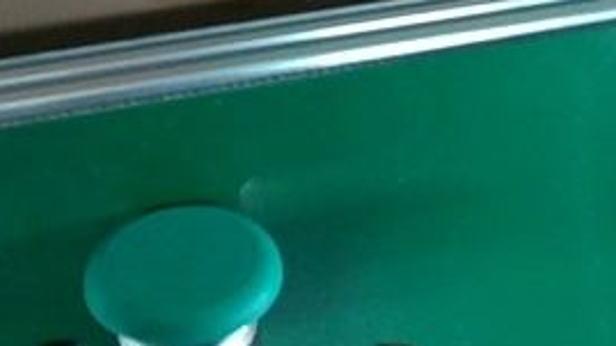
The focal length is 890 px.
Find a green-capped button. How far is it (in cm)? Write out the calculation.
Position in the image: (179, 276)
Edge pixels: (85, 279), (280, 279)
Size in pixels = 280 - 85 = 195 px
True size ~ 3.8 cm
Distance = focal length * true size / size in pixels = 890 * 3.8 / 195 = 17.3 cm
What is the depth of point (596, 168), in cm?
20.2
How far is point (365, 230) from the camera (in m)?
0.20
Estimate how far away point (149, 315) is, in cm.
16.5
